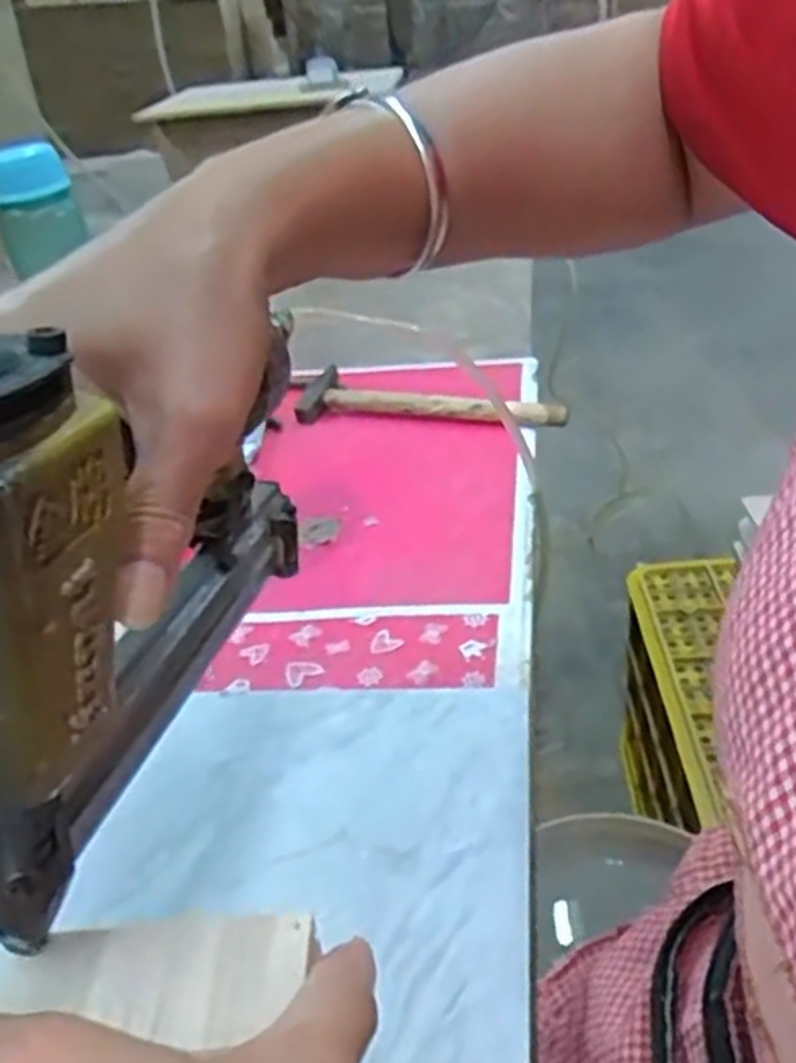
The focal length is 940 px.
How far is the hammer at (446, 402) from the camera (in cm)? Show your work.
Edge pixels: (297, 400), (566, 407)
Physical span parallel to the image plane ~ 24.2 cm
Span in the image = sqrt((566 - 297)**2 + (407 - 400)**2) = 269 px
Depth = focal length * physical span / span in the image = 940 * 24.2 / 269 = 84.6 cm
